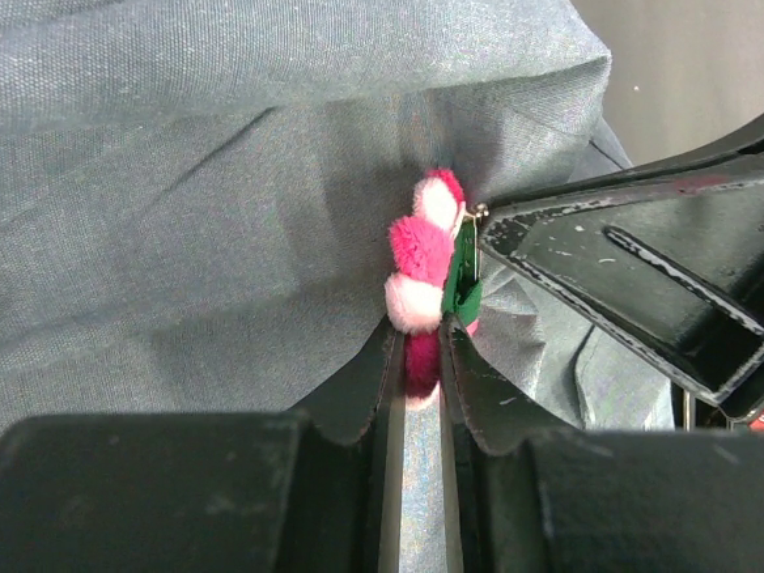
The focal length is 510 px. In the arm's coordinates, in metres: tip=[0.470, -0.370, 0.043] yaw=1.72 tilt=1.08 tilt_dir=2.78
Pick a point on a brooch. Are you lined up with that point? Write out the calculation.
Brooch: pixel (423, 253)
Going straight down, the gripper lands at: (390, 321)
Error right in the image ≈ -0.015 m (measured in the arm's xy plane; from this camera angle, the point appears right of the landing spot)
Error up in the image ≈ 0.020 m
Image right, in the arm's axes = (cos(yaw), sin(yaw)) = (cos(1.72), sin(1.72)) = (-0.149, 0.989)
Image up, in the arm's axes = (-sin(yaw), cos(yaw)) = (-0.989, -0.149)
Move = error right * image right + error up * image up = -0.015 * (-0.149, 0.989) + 0.020 * (-0.989, -0.149) = (-0.018, -0.018) m
Target = tip + move = (0.470, -0.370) + (-0.018, -0.018) = (0.452, -0.388) m
Length of the move = sqrt((-0.018)^2 + (-0.018)^2) = 0.025 m
Lined up (within 0.02 m)? 0.025 >= 0.02, so no
